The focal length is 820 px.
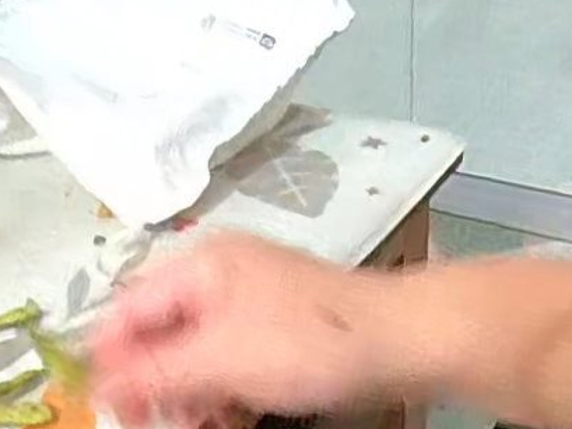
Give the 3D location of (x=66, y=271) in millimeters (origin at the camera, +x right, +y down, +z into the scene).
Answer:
(-122, 32, 465)

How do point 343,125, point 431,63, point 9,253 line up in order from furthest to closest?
point 431,63
point 343,125
point 9,253

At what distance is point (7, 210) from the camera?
1.754ft

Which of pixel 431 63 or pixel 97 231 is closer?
pixel 97 231

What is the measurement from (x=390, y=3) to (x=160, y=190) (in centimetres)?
80.1

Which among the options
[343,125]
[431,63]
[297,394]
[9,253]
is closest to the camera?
[297,394]

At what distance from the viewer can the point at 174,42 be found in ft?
2.201

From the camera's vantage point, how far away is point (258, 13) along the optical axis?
2.147 feet

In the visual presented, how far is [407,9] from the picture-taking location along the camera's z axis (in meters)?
1.203

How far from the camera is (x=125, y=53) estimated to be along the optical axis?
68.2cm

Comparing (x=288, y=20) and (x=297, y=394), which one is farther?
(x=288, y=20)

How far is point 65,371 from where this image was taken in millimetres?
383

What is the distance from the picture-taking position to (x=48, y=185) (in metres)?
0.557

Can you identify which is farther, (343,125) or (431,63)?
(431,63)

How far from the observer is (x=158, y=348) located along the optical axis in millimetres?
282

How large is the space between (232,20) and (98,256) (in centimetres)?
26.6

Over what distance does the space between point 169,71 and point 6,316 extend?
28.6cm

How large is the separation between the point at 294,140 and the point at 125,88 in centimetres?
14.7

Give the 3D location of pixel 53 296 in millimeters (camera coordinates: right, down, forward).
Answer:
(-123, 44, 443)

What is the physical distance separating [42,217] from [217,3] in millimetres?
246

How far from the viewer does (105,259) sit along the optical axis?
0.469 metres

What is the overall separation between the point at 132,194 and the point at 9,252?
7.9cm

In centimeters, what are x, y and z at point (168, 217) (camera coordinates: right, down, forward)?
(-6.8, 0.2, 48.6)
